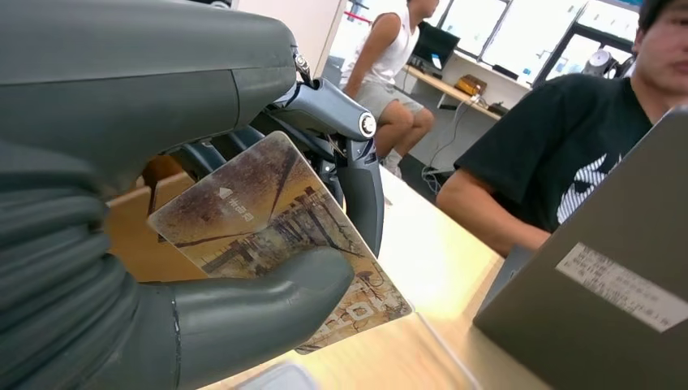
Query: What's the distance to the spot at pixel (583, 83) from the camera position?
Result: 25 in.
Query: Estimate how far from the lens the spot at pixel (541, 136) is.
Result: 26 in.
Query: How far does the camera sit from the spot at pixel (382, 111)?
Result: 80 in.
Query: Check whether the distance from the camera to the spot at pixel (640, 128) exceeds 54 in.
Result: No.
